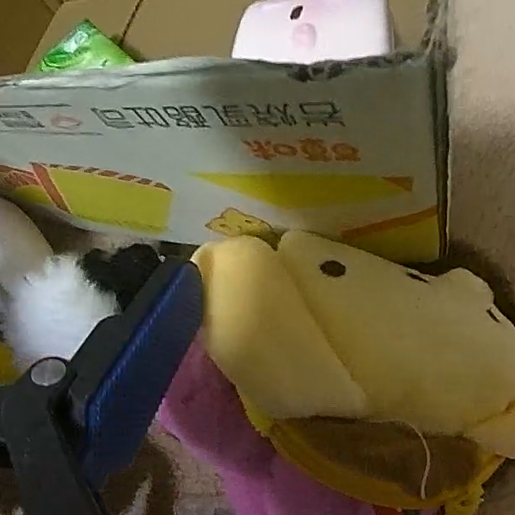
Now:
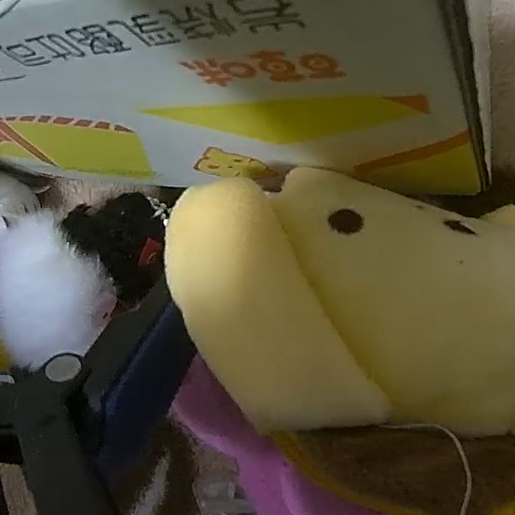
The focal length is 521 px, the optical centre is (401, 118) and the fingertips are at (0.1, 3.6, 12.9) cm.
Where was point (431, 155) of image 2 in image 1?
[406, 224]
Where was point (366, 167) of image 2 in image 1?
[352, 232]
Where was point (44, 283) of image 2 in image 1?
[68, 312]
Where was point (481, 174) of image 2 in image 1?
[441, 241]
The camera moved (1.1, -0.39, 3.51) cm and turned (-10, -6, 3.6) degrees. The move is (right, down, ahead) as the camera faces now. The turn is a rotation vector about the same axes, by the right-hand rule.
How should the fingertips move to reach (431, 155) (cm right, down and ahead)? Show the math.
In image 1: (406, 224)
Lens distortion: small
Corrected for the turn = (406, 224) rotated by (10, 6, -3.6) degrees = (464, 130)
Parallax in x = 464 - 431 = 33 px
Pixels from centre = 464 - 401 = 63 px
Depth = (focal length · move right - pixels from centre · move ahead) / parallax = (521 · 1.1 - 63 · 3.51) / 33 = (573.1 - 221.13) / 33 = 351.97 / 33 = 10.7 cm
Right of the camera = (x - centre x) · depth / focal length = (431 - 401) · 10.7 / 521 = 0.6 cm
Down from the camera = (y - centre y) · depth / focal length = (155 - 118) · 10.7 / 521 = 0.8 cm
Offset = (right, down, depth) - fingertips = (0.6, 0.8, 10.7) - (0.1, 3.6, 12.9) = (0.5, -2.8, -2.2) cm
Between the fingers? no
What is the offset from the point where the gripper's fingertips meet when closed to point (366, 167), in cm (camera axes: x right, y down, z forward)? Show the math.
In image 1: (352, 232)
Lens distortion: small
Corrected for the turn = (352, 232) rotated by (10, 6, -3.6) degrees = (412, 140)
Parallax in x = 412 - 366 = 46 px
Pixels from centre = 412 - 401 = 11 px
Depth = (focal length · move right - pixels from centre · move ahead) / parallax = (521 · 1.1 - 11 · 3.51) / 46 = (573.1 - 38.61) / 46 = 534.49 / 46 = 11.6 cm
Right of the camera = (x - centre x) · depth / focal length = (366 - 401) · 11.6 / 521 = -0.8 cm
Down from the camera = (y - centre y) · depth / focal length = (167 - 118) · 11.6 / 521 = 1.1 cm
Offset = (right, down, depth) - fingertips = (-0.8, 1.1, 11.6) - (0.1, 3.6, 12.9) = (-0.9, -2.5, -1.3) cm
Between the fingers? no
